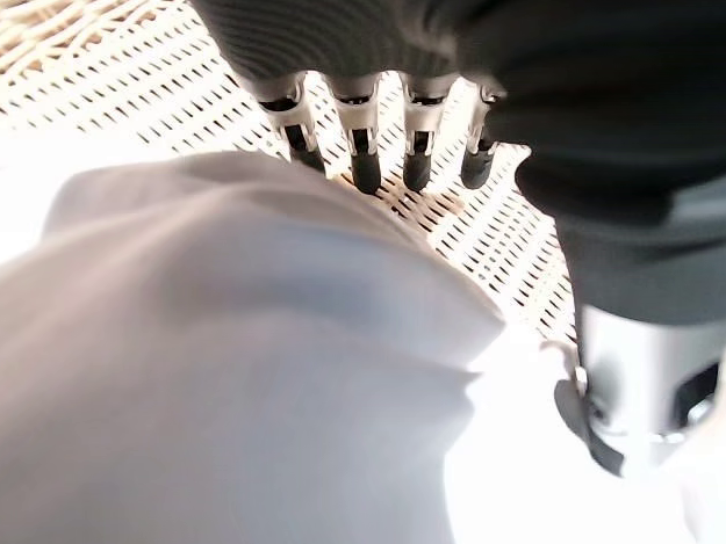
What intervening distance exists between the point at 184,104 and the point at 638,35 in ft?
0.528

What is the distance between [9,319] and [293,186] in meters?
0.082

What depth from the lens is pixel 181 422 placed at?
80 millimetres

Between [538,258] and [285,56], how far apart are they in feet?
0.453

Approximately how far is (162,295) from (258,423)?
0.040m

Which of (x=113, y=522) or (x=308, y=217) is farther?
(x=308, y=217)

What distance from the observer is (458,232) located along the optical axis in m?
0.165

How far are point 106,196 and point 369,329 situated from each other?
0.094 m

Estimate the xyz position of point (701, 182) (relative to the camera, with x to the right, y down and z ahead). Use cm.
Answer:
(4.4, -1.2, 4.7)

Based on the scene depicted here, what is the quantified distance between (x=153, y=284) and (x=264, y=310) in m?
0.027

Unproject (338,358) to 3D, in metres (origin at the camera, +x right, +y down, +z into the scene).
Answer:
(-0.007, 0.024, 0.098)

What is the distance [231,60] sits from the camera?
0.301 feet

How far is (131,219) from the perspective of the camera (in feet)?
0.350

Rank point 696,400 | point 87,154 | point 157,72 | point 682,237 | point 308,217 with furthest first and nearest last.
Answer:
1. point 157,72
2. point 87,154
3. point 308,217
4. point 696,400
5. point 682,237

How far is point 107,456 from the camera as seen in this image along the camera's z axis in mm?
75

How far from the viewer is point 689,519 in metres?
0.106

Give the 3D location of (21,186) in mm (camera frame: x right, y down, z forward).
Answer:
(-107, -27, 115)

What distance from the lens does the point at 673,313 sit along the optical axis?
61 millimetres

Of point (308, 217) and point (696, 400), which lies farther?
point (308, 217)

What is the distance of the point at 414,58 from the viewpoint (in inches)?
3.27

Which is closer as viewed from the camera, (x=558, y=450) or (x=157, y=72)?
(x=558, y=450)

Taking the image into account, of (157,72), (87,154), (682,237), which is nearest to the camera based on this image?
(682,237)

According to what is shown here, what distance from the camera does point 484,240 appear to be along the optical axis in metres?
0.166
